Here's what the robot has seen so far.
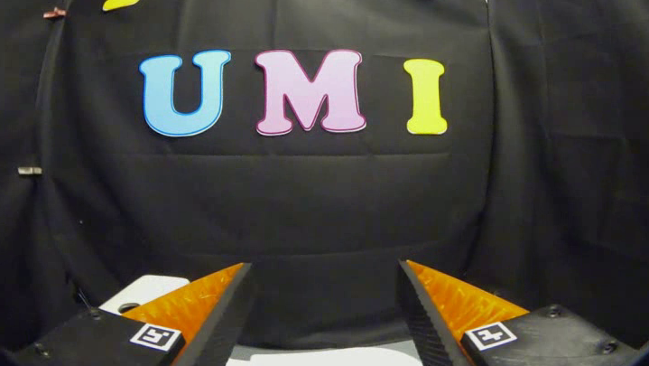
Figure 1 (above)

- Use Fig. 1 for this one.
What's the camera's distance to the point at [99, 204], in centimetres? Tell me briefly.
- Approximately 87.1 centimeters.
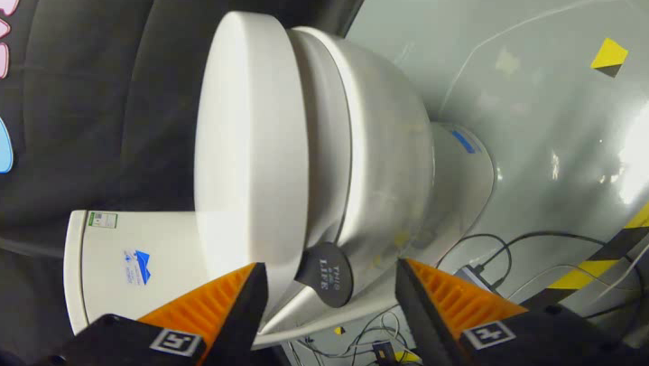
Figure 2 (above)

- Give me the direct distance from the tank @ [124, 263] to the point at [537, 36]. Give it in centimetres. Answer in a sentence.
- The distance is about 82.7 centimeters.
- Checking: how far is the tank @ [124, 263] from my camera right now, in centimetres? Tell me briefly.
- About 39.7 centimeters from the camera.
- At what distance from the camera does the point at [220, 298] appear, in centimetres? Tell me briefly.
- About 11.3 centimeters from the camera.
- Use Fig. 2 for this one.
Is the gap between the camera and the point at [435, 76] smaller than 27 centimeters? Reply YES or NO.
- NO.
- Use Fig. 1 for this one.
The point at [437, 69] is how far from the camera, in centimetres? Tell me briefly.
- 97.3 centimeters from the camera.
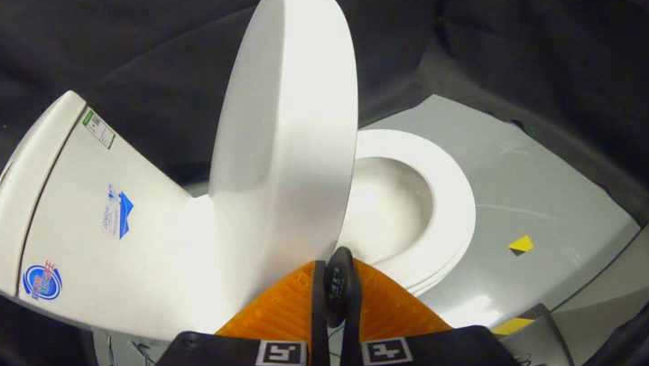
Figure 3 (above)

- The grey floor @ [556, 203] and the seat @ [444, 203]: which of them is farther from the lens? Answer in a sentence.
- The grey floor is farther.
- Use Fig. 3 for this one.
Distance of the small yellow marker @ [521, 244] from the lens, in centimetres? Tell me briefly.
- Looks like 64.5 centimeters.
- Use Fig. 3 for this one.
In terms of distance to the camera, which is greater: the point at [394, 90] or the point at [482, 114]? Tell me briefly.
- the point at [394, 90]
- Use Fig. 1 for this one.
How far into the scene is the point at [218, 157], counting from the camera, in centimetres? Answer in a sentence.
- It's 88.8 centimeters away.
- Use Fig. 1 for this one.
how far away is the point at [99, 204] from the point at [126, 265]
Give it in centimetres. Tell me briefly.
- Estimated: 28.2 centimeters.
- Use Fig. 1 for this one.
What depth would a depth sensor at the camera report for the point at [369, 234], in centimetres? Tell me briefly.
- Maybe 99.2 centimeters.
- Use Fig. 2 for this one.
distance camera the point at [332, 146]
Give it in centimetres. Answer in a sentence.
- It's about 18.3 centimeters away.
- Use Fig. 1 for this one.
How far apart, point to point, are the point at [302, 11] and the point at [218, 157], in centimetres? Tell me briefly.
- Roughly 67.6 centimeters in a straight line.
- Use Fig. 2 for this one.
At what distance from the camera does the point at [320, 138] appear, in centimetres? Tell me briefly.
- Depth: 18.2 centimeters.
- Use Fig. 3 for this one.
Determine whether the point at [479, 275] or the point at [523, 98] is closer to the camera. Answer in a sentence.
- The point at [479, 275] is in front.
